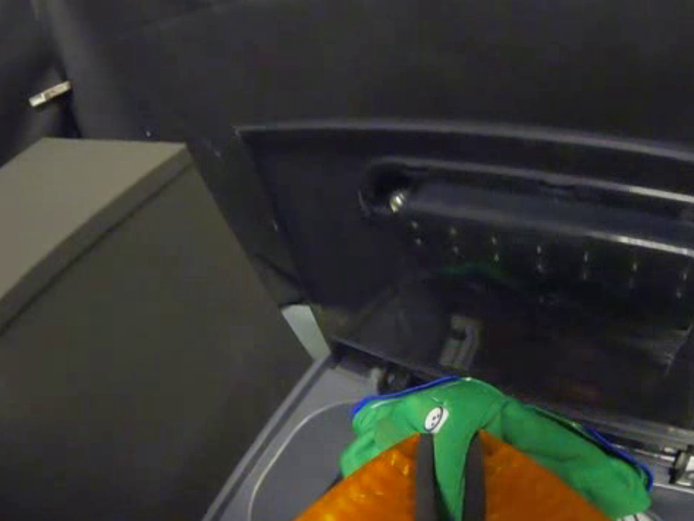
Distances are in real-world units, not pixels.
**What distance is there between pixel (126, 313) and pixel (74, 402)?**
79 millimetres

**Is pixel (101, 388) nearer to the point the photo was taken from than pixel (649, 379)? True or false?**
false

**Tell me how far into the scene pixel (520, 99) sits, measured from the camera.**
612 millimetres

